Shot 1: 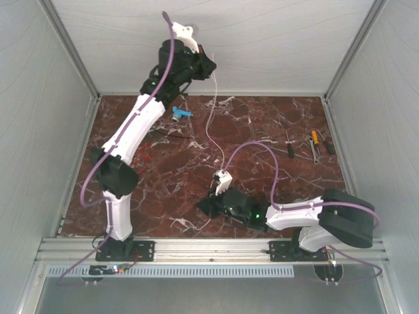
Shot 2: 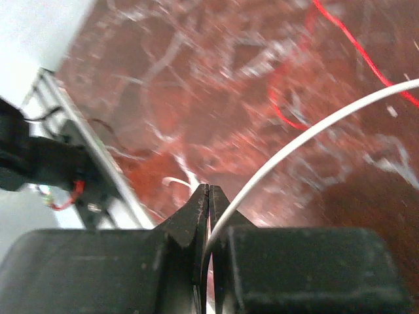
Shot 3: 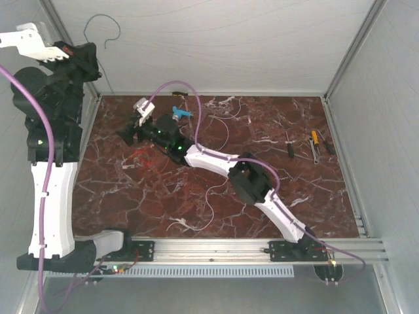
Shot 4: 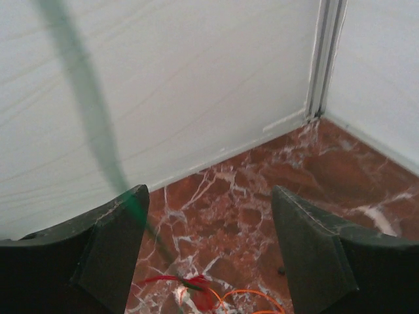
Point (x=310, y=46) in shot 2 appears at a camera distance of 8.7 inches.
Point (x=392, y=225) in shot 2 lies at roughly 6.4 inches from the camera.
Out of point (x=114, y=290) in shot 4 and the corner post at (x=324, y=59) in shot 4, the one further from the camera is the corner post at (x=324, y=59) in shot 4.
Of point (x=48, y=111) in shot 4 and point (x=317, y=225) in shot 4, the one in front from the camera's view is point (x=317, y=225) in shot 4.
